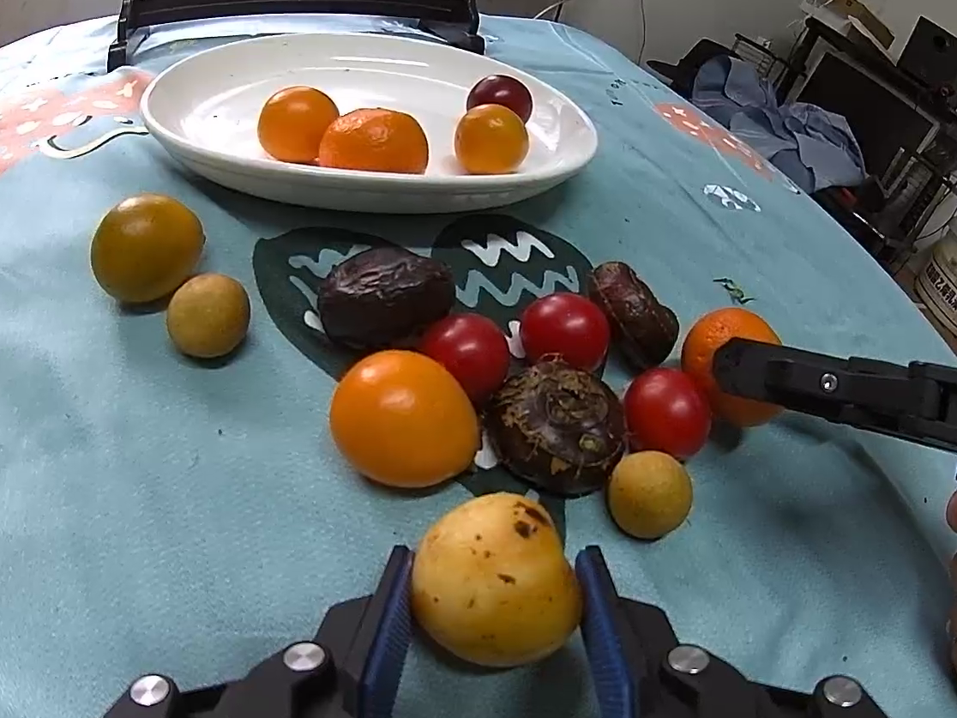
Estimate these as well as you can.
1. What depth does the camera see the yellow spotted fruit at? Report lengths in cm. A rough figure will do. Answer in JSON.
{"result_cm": 10}
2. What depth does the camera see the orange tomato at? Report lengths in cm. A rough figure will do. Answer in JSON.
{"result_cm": 12}
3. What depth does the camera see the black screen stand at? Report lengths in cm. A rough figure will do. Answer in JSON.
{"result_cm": 36}
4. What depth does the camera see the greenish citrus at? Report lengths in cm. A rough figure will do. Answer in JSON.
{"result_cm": 14}
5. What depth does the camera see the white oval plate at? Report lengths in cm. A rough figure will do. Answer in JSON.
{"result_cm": 22}
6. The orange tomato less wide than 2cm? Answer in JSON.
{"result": false}
